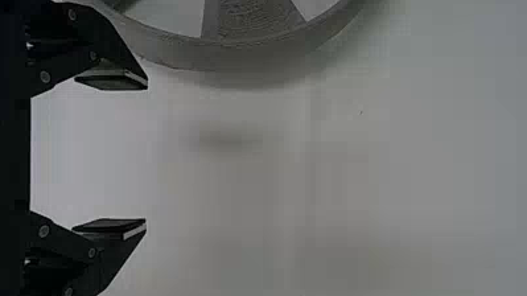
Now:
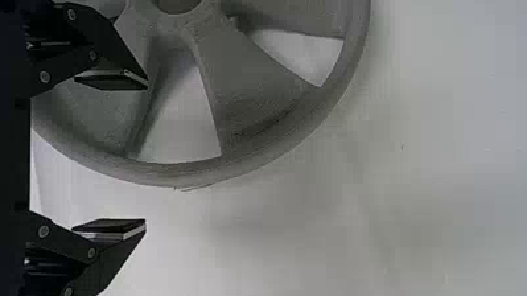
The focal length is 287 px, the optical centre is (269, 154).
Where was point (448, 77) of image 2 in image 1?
[425, 71]
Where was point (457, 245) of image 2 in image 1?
[374, 213]
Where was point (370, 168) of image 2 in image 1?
[327, 120]
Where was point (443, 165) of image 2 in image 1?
[390, 143]
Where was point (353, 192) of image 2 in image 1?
[304, 134]
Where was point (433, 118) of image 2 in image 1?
[398, 100]
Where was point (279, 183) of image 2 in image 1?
[241, 100]
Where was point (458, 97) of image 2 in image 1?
[426, 91]
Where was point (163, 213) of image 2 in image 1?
hidden
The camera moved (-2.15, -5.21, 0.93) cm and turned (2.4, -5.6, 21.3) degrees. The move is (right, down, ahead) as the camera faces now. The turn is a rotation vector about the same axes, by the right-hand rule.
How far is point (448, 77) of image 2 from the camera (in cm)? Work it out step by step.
In image 1: (425, 71)
Lens distortion: small
With the camera's turn undone = (425, 71) rotated by (-2.4, 5.6, -21.3) degrees = (419, 22)
Parallax in y = 22 - 77 = -55 px
Pixels from centre = 22 - 154 = -132 px
Depth = (focal length * move down - pixels from centre * move ahead) / parallax = (287 * (-5.21) - (-132) * 0.93) / (-55) = (-1495.27 - (-122.76)) / (-55) = -1372.51 / (-55) = 25.0 cm
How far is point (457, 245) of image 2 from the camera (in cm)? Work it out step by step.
In image 1: (374, 213)
Lens distortion: small
With the camera's turn undone = (374, 213) rotated by (-2.4, 5.6, -21.3) degrees = (425, 178)
Parallax in y = 178 - 245 = -67 px
Pixels from centre = 178 - 154 = 24 px
Depth = (focal length * move down - pixels from centre * move ahead) / parallax = (287 * (-5.21) - 24 * 0.93) / (-67) = (-1495.27 - 22.32) / (-67) = -1517.59 / (-67) = 22.7 cm
